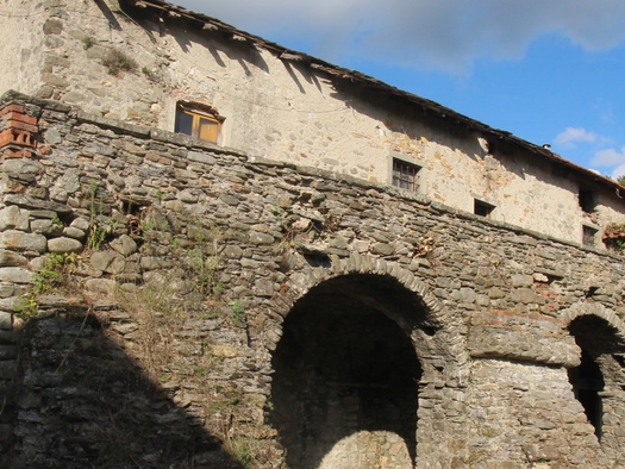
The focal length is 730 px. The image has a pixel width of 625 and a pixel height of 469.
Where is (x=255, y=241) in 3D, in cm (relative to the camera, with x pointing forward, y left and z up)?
(834, 64, -8)

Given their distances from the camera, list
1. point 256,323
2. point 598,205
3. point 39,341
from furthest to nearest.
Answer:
point 598,205
point 256,323
point 39,341

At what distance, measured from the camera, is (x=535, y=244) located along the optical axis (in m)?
11.5

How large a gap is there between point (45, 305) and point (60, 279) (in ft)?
1.01

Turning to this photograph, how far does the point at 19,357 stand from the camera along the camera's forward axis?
6802 mm

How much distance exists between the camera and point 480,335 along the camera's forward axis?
1027cm

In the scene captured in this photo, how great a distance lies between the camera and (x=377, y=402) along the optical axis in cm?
1280

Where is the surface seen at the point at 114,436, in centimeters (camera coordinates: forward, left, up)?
(670, 180, -185)

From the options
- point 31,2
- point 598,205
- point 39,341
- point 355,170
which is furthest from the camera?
point 598,205

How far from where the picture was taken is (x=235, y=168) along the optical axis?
27.7 ft

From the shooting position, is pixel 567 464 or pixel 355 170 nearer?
pixel 567 464

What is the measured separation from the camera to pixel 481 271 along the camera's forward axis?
10697 millimetres

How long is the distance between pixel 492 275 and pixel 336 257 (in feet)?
9.87

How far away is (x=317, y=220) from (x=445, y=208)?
2381 mm

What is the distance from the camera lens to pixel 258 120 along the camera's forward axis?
561 inches

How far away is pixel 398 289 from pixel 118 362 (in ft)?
14.2

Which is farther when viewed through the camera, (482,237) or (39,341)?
(482,237)

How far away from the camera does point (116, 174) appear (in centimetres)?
766

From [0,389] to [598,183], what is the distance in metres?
17.4

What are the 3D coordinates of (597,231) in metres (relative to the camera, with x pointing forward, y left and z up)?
(20.05, -7.99, 0.08)

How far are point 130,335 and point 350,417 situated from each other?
6376 mm

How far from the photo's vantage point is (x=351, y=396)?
12.7 m

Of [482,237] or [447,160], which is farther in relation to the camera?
[447,160]
